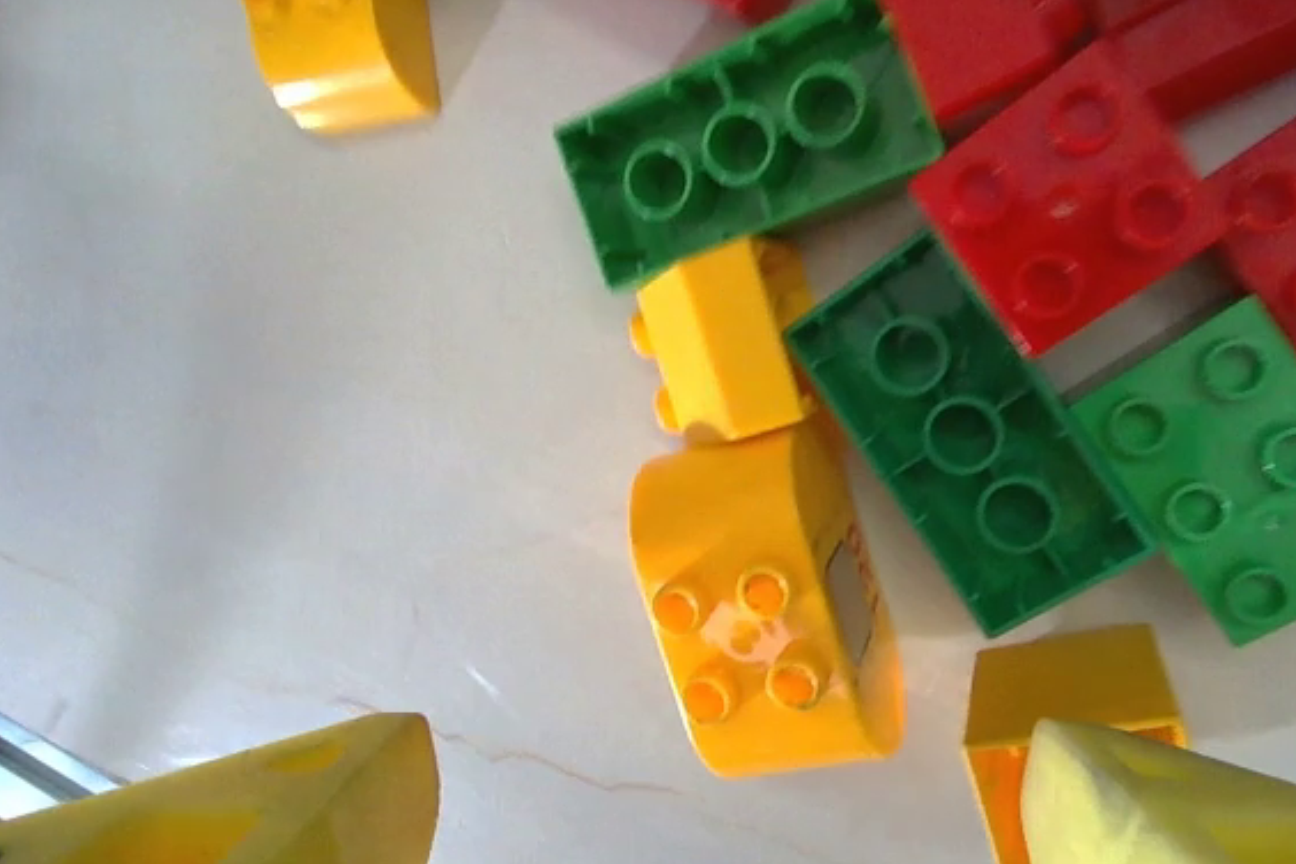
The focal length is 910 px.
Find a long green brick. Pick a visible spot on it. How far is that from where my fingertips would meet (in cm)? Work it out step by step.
Where the fingertips would meet: at (732, 759), depth ≈ 9.4 cm
Long green brick: at (966, 435), depth ≈ 15.2 cm
Forward = object depth - fingertip depth = 15.2 - 9.4 = 5.8 cm
Right of the fingertips ≈ 4.0 cm
Down from the fingertips ≈ -3.4 cm
Distance = sqrt(forward^2 + right^2 + down^2) = sqrt(5.8^2 + 4.0^2 + (-3.4)^2) = 7.8 cm
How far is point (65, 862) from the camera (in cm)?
6.3
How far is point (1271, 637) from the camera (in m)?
0.16
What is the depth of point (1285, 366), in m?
0.14
